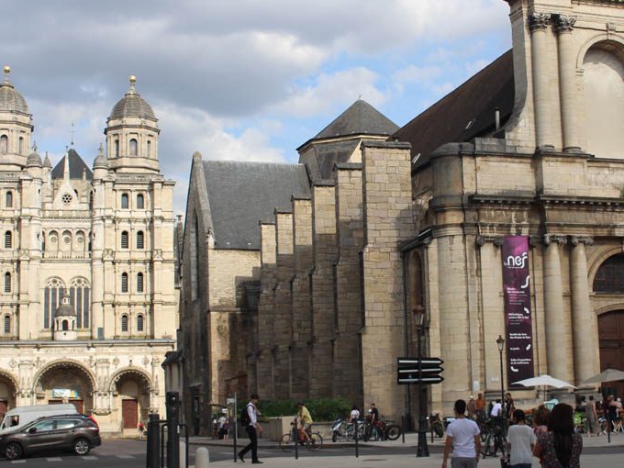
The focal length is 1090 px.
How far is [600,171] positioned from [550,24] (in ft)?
17.5

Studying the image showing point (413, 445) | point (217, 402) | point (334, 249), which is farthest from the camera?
point (217, 402)

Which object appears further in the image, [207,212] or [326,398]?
[207,212]

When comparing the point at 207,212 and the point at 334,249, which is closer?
the point at 334,249

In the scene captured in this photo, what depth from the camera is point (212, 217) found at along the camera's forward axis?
2413 inches

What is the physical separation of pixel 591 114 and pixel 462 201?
6.88 m

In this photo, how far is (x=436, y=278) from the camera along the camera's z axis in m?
35.3

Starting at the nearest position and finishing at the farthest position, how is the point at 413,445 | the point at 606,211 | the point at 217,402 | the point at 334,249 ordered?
the point at 413,445 < the point at 606,211 < the point at 334,249 < the point at 217,402

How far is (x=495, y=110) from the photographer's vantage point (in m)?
40.0

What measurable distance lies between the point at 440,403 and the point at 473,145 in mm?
8541

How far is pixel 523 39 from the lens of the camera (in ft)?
121

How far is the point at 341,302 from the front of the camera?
1671 inches

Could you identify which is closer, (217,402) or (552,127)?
(552,127)

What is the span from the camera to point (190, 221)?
65474 mm

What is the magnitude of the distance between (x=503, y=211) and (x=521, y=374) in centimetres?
535

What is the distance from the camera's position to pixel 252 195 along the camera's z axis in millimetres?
64116

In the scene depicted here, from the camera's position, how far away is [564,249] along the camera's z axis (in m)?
36.2

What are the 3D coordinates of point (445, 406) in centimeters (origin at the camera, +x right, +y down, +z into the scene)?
(427, 550, 3475)

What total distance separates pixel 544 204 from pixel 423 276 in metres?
4.67

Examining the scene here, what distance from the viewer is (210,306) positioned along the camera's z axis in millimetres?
58336

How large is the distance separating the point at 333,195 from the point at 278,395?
10.7 m

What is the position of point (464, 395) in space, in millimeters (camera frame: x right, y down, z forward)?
(4861, 5151, 34562)

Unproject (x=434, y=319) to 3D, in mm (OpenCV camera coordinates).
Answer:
(3954, 2768, 35032)
